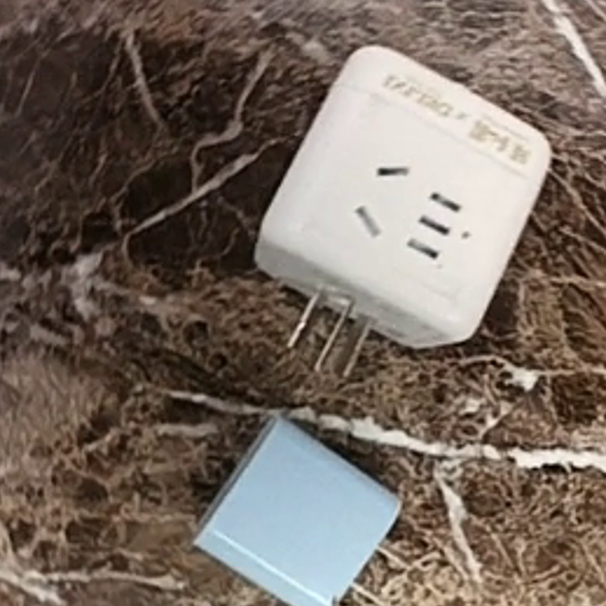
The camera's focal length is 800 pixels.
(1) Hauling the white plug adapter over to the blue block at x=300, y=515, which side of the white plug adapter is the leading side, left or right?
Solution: left
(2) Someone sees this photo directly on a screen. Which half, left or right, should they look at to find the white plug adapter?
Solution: right
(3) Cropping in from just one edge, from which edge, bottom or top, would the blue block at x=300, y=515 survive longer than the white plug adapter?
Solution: top
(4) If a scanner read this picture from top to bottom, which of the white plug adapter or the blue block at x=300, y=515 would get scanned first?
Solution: the white plug adapter
